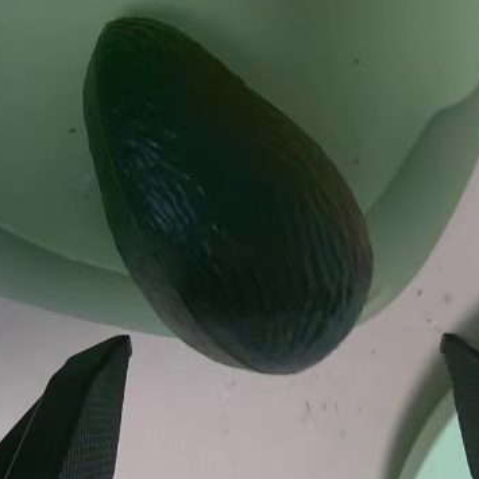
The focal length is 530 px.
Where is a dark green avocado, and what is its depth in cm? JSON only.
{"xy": [238, 223], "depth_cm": 11.3}
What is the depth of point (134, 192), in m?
0.117
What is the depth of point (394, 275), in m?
0.190
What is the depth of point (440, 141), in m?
0.178
